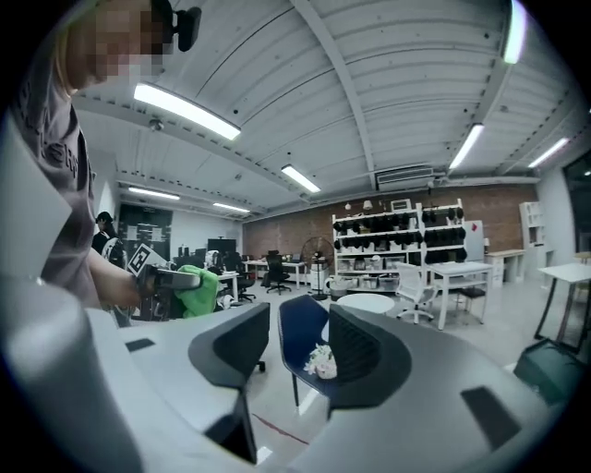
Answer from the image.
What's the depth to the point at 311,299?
1.02m.
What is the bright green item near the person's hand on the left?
A piece of green cloth
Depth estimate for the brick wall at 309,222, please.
4.63m.
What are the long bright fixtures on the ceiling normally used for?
They are used to light up the room.
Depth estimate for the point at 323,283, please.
3.54m.
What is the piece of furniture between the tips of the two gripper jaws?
A dark blue chair
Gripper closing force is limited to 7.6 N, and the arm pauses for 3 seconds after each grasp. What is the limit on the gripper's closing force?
7.6 N
